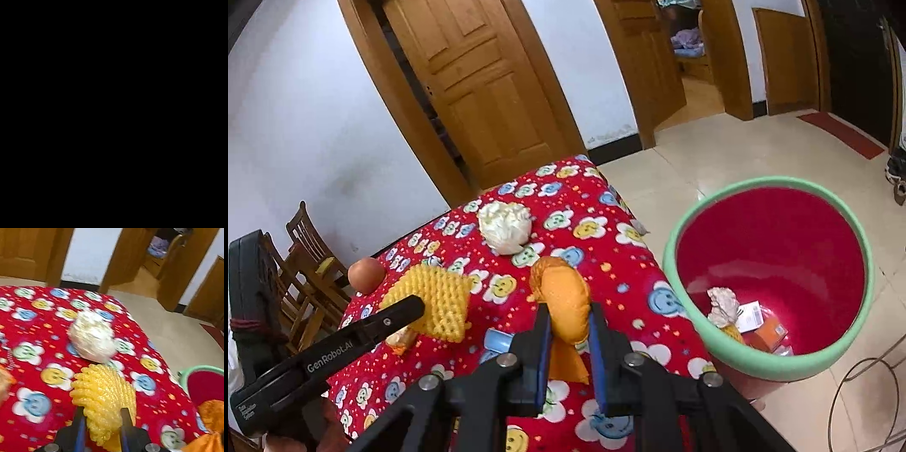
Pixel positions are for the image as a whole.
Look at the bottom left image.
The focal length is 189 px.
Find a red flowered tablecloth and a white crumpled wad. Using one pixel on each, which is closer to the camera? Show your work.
Red flowered tablecloth: pixel (34, 437), depth ≈ 15.5 cm
White crumpled wad: pixel (93, 336), depth ≈ 22.5 cm
Compare the depths: 15.5 < 22.5
Closer: red flowered tablecloth
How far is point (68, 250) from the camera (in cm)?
121.5
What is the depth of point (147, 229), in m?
1.655
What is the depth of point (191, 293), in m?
1.910
